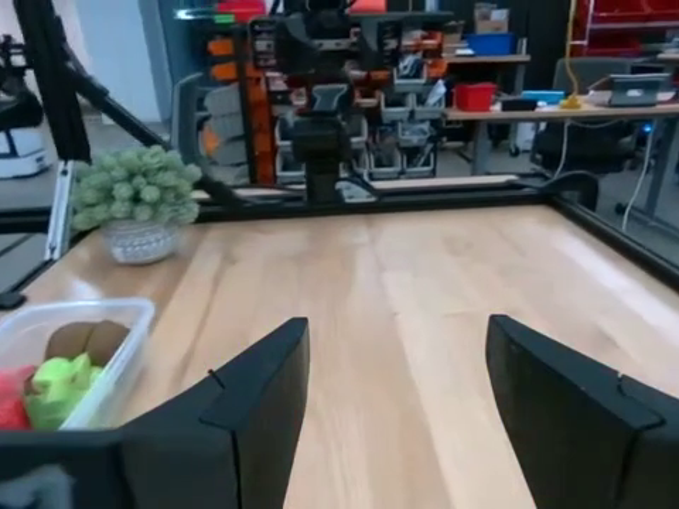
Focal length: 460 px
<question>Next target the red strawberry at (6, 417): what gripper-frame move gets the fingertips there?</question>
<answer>8.8 inches left, 5.3 inches down and 5.1 inches forward</answer>
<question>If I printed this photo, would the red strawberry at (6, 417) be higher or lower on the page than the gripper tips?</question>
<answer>lower</answer>
